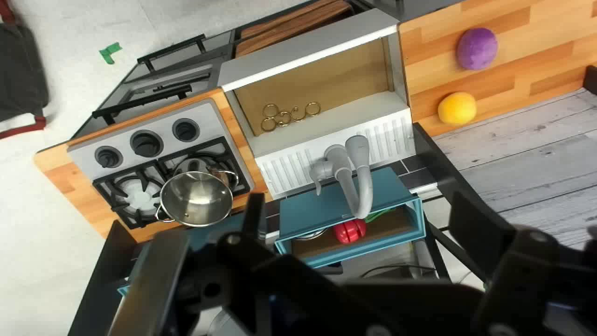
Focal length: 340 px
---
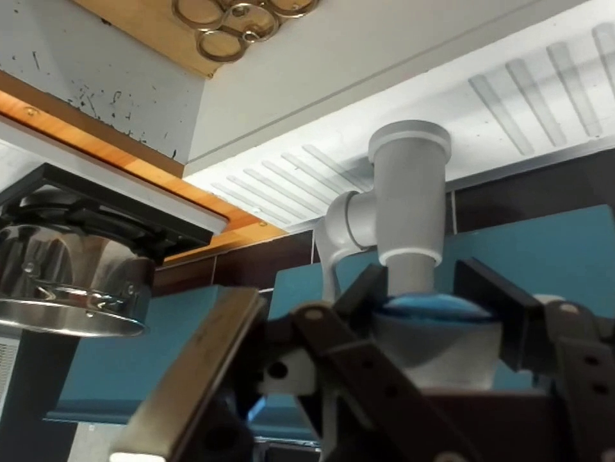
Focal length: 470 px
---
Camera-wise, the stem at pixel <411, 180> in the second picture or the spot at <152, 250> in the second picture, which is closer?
stem at pixel <411, 180> in the second picture

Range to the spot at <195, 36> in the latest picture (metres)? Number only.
0.344

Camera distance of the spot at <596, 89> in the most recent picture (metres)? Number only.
0.223

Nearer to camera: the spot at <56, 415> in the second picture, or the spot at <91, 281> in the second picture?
spot at <91, 281> in the second picture

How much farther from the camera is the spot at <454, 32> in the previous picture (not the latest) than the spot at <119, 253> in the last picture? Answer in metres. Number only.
0.216

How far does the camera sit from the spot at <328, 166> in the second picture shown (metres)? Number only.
0.317

